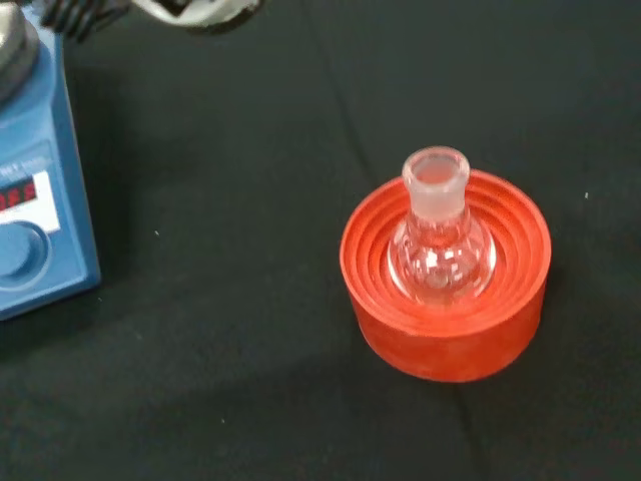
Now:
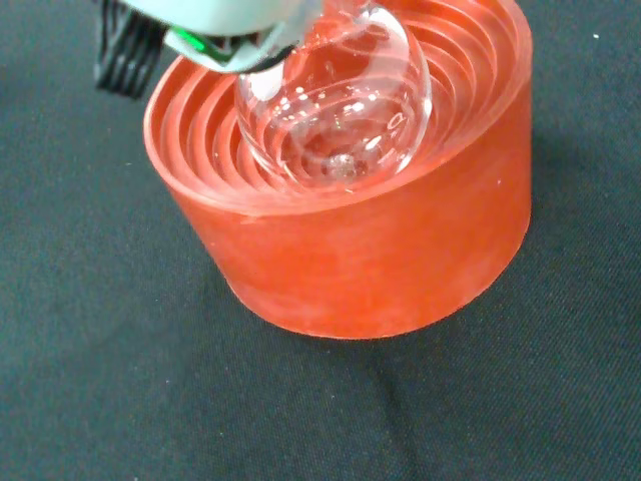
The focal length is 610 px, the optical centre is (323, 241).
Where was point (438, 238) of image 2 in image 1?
[497, 343]
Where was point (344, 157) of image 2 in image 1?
[446, 289]
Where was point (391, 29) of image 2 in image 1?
[478, 228]
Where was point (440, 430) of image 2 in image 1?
[490, 434]
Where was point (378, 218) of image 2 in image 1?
[472, 338]
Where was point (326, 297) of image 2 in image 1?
[435, 364]
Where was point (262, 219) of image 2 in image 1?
[416, 336]
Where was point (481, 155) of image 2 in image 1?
[523, 310]
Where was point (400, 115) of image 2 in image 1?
[479, 272]
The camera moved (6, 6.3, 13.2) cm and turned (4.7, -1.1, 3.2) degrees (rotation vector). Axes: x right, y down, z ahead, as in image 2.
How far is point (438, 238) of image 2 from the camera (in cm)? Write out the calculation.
Match in image 1: (497, 343)
Lens distortion: small
Without the rotation = (497, 343) rotated by (-4.7, 1.1, -3.2) degrees = (520, 385)
Parallax in y = 385 - 238 = 147 px
Pixels from centre = 385 - 241 = 144 px
Depth = (focal length × move down - pixels from centre × move ahead) / parallax = (610 × 6.3 - 144 × 13.2) / 147 = (3843 - 1900.8) / 147 = 1942.2 / 147 = 13.2 cm
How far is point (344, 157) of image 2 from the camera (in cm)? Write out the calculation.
Match in image 1: (446, 289)
Lens distortion: small
Without the rotation = (446, 289) rotated by (-4.7, 1.1, -3.2) degrees = (463, 333)
Parallax in y = 333 - 157 = 176 px
Pixels from centre = 333 - 241 = 92 px
Depth = (focal length × move down - pixels from centre × move ahead) / parallax = (610 × 6.3 - 92 × 13.2) / 176 = (3843 - 1214.4) / 176 = 2628.6 / 176 = 14.9 cm
